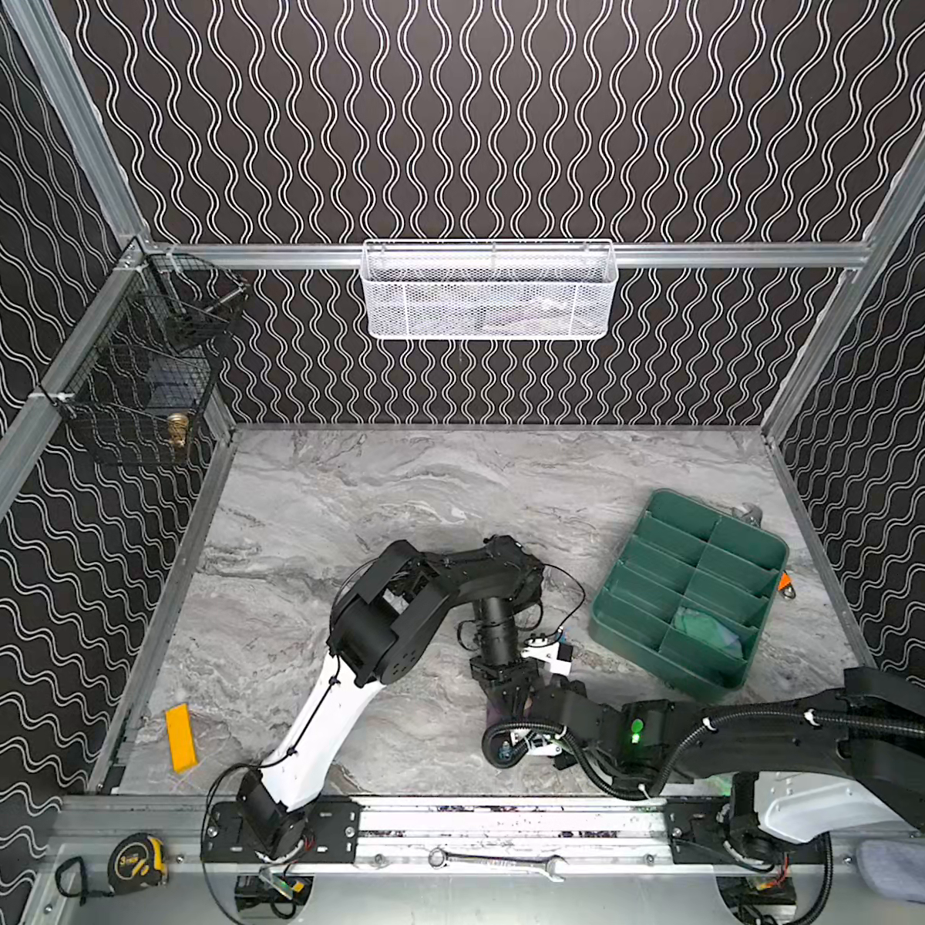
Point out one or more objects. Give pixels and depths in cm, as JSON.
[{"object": "orange handled adjustable wrench", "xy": [786, 587], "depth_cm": 97.9}]
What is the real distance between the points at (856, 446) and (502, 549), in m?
0.681
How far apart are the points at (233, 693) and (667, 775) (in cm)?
63.7
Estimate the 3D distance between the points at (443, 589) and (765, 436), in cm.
95.5
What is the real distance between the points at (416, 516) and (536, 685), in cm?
41.2
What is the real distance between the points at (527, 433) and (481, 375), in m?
0.161
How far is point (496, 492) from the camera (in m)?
1.129
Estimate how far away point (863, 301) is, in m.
0.991
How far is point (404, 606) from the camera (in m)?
0.974
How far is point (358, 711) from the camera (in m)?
0.637
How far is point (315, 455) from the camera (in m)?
1.183
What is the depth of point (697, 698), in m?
0.886
